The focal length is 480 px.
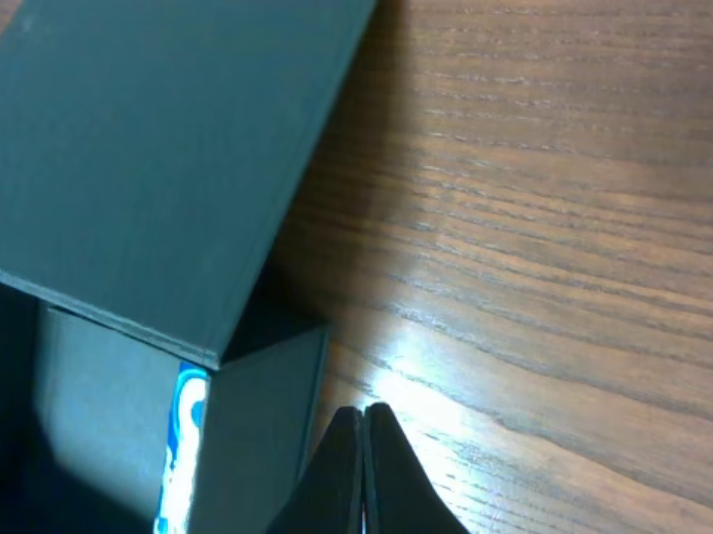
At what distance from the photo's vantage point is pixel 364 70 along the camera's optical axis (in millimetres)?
205

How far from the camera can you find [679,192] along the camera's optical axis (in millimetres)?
164

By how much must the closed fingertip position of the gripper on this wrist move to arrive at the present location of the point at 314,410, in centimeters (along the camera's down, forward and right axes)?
(3.3, 13.2, -2.0)

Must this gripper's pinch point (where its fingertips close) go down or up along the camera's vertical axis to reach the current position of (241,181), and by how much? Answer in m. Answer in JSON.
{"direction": "up", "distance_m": 0.065}

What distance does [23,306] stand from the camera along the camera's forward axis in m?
0.278

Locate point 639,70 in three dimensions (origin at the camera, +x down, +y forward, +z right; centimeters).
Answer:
(-6.8, 16.6, 9.8)

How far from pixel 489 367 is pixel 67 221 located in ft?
0.579

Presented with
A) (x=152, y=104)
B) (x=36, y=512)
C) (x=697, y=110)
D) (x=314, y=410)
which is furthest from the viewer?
(x=36, y=512)

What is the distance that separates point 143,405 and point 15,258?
4.55 inches

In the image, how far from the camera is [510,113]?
18.3 cm

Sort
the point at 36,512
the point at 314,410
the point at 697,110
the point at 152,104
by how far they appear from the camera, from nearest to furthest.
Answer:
the point at 697,110 → the point at 152,104 → the point at 314,410 → the point at 36,512

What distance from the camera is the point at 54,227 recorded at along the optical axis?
0.616ft

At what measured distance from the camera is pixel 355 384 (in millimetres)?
218

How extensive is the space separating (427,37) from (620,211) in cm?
10.0

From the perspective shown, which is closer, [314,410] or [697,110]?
[697,110]

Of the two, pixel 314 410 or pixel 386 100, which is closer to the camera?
pixel 386 100

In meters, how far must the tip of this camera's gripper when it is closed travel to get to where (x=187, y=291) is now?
0.092

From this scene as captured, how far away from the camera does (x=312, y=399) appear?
22.4 cm

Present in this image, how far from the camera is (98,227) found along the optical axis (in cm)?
18.2

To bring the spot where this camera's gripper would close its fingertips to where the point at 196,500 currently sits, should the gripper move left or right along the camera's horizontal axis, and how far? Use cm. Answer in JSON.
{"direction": "left", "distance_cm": 5.8}

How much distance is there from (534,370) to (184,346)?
0.424 ft

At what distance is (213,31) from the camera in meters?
0.202

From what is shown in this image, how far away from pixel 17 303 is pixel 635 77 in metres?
0.323

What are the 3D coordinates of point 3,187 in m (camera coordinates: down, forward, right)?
(-0.034, 0.203, -0.150)

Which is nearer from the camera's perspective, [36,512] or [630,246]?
[630,246]

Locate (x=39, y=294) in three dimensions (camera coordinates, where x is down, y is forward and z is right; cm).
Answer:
(1.0, 17.9, -11.9)

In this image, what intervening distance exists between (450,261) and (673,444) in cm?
10.3
